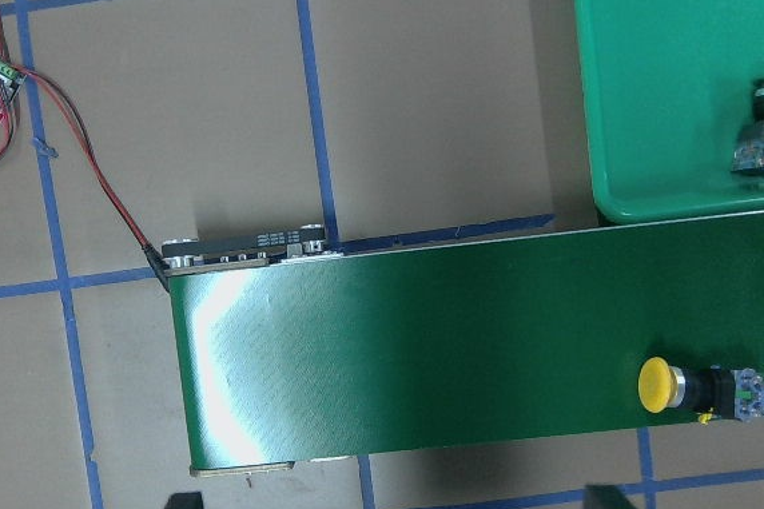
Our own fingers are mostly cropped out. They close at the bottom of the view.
hmm, the yellow button... left of my hand or right?
=> Right, that's it.
Along the tool's pointing axis, how far past the tip is the yellow button? Roughly is fine.
=> 27 cm.
